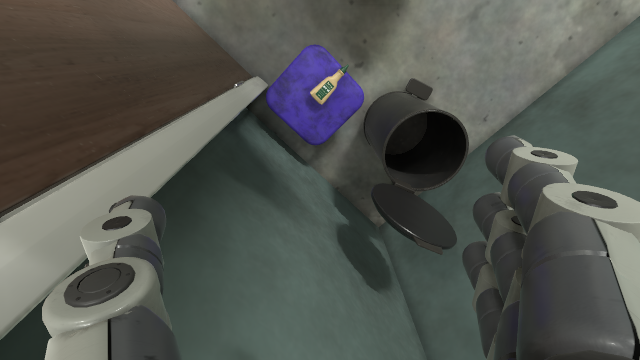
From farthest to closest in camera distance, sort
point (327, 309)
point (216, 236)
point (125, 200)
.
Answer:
1. point (327, 309)
2. point (216, 236)
3. point (125, 200)

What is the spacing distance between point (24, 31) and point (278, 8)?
0.80 metres

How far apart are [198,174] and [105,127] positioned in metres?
0.27

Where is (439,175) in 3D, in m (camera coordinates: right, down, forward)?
(0.374, -0.014, 0.949)

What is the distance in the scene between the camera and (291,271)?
0.61 metres

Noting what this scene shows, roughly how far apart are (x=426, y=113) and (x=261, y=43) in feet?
2.14

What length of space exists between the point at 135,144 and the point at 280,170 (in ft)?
1.99

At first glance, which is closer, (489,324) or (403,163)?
(489,324)

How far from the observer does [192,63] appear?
2.327 feet

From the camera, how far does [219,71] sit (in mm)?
828

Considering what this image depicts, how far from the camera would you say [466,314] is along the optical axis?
80.0cm

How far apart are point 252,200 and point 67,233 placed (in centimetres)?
48.1

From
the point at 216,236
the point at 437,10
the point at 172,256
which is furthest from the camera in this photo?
the point at 437,10

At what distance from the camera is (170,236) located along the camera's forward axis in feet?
1.45

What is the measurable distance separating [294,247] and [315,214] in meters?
0.24

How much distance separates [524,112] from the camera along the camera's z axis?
116.1cm

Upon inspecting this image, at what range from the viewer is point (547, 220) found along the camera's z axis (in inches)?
3.09

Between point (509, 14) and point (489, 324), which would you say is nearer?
point (489, 324)

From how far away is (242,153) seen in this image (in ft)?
2.73

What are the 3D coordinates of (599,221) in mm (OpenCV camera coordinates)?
(67, 10, 73)

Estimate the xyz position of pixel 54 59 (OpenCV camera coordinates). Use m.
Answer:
(-0.313, -0.142, 0.357)

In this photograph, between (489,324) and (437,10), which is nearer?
(489,324)

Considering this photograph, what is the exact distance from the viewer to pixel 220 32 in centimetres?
103.9
